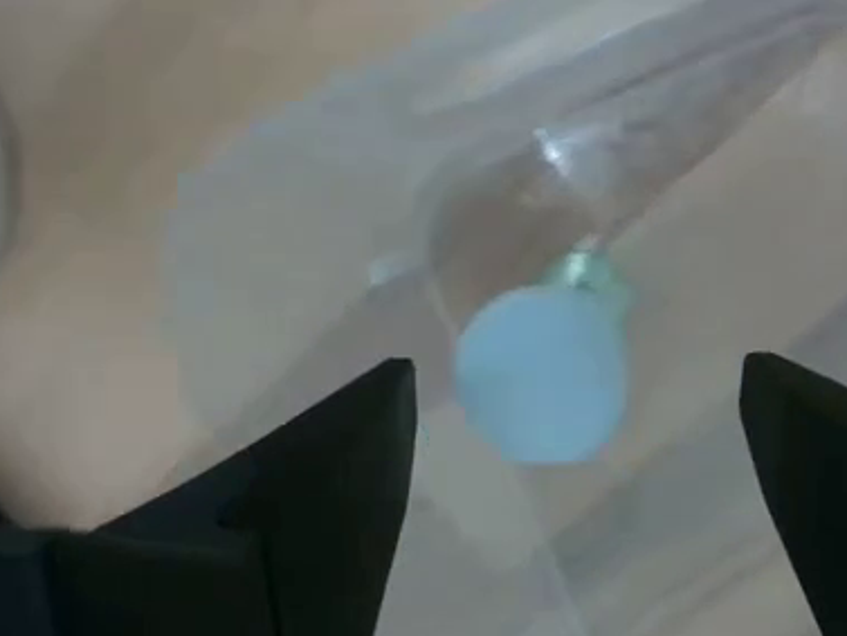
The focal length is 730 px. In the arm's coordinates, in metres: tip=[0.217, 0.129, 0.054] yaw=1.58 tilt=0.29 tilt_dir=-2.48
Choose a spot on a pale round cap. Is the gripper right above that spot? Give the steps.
Pale round cap: pixel (542, 383)
Where the gripper would land: (575, 387)
Gap right in the picture ≈ -0.004 m
Gap up in the picture ≈ 0.002 m
Picture right, in the arm's axes = (cos(yaw), sin(yaw)) = (cos(1.58), sin(1.58)) = (-0.009, 1.000)
Picture up, in the arm's axes = (-sin(yaw), cos(yaw)) = (-1.000, -0.009)
Move = gap right · picture right + gap up · picture up = -0.004 · (-0.009, 1.000) + 0.002 · (-1.000, -0.009) = (-0.002, -0.004) m
New position = tip + move = (0.217, 0.129) + (-0.002, -0.004) = (0.215, 0.125) m
Length of the move = √((-0.002)² + (-0.004)²) = 0.004 m
Lined up (within 0.02 m)? 0.004 < 0.02, so yes
